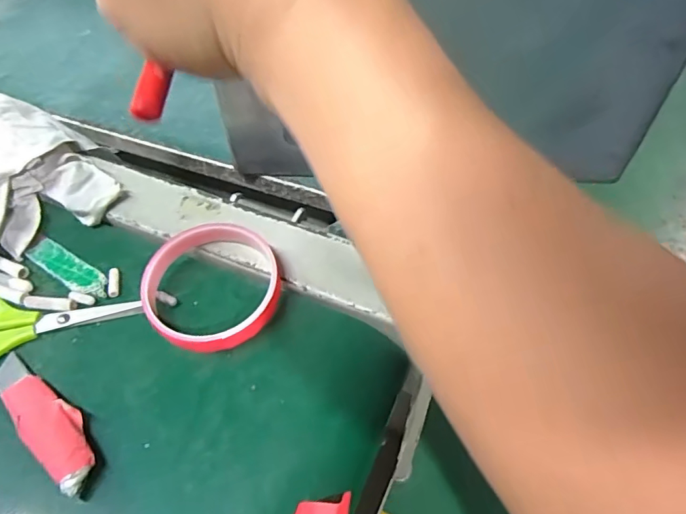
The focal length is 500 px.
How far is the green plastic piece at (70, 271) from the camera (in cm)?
34.2
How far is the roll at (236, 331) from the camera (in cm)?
31.6
